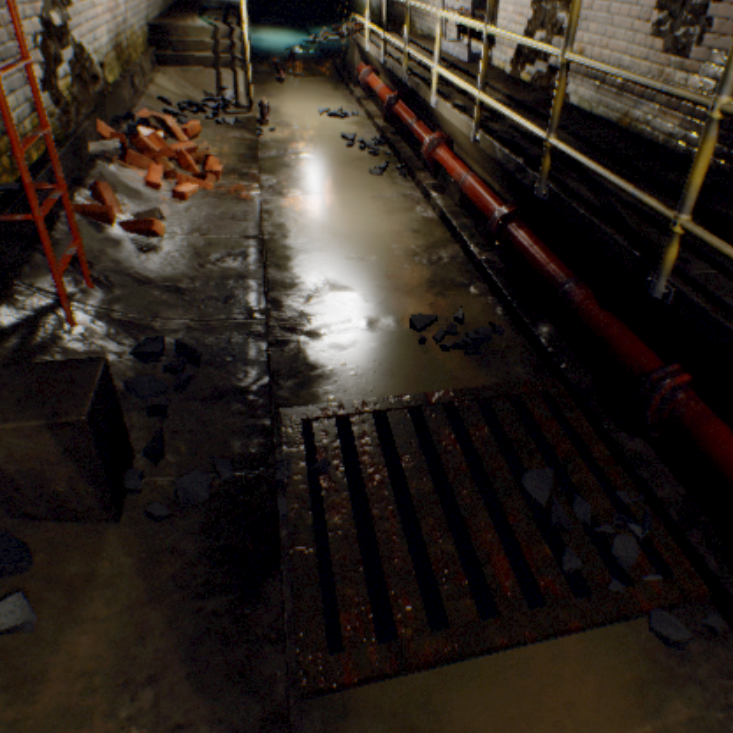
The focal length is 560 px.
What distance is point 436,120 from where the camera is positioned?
18.7ft

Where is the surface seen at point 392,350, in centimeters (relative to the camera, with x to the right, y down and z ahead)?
(18, -12, 356)

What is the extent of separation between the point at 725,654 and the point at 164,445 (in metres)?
2.40

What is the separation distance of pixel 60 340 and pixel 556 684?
274 cm

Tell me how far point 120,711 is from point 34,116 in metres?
3.91

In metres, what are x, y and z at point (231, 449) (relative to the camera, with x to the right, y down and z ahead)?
(-0.60, 0.36, 2.70)

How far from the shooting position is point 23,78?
12.9 ft

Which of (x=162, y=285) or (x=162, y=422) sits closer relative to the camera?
(x=162, y=422)

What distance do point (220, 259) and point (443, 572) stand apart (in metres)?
2.84

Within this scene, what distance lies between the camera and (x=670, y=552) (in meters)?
2.33

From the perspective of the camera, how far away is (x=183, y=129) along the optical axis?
6.28 metres

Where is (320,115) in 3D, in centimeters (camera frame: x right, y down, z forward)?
(-67, -387, 841)

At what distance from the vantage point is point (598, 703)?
1.94 meters

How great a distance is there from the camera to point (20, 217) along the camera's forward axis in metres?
2.78

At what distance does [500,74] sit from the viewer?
650 cm

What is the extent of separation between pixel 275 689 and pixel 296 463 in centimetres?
102

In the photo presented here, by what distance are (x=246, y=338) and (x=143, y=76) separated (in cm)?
577

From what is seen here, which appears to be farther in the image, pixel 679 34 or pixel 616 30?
pixel 616 30

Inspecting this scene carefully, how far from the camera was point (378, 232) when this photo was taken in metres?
5.00

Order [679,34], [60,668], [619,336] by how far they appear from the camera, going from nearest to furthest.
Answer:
[60,668], [619,336], [679,34]

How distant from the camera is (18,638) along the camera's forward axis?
6.36 ft

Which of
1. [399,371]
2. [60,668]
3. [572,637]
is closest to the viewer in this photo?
[60,668]

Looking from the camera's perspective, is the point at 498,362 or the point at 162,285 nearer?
the point at 498,362
